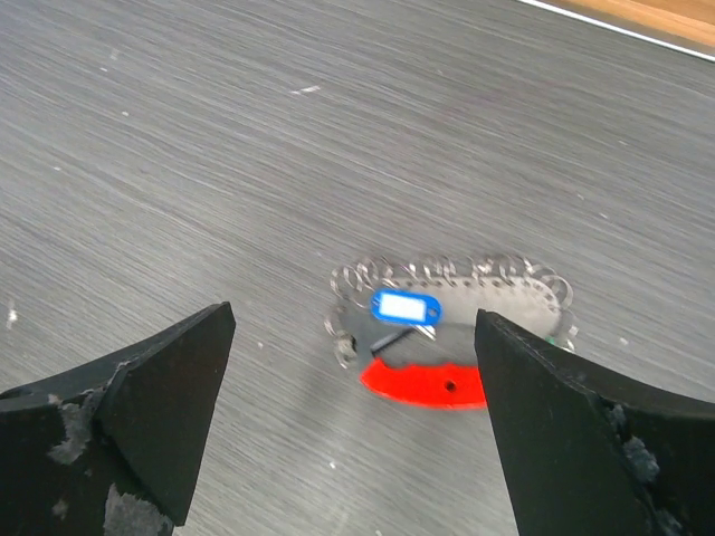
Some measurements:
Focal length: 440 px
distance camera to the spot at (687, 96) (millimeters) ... 335
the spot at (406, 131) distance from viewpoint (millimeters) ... 347
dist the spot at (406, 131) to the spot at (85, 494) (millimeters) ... 322
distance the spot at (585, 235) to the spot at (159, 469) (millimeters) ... 306
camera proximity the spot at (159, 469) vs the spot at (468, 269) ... spot at (159, 469)
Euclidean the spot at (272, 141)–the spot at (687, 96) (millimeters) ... 327
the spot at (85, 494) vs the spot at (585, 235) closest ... spot at (85, 494)
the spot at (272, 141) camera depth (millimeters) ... 355
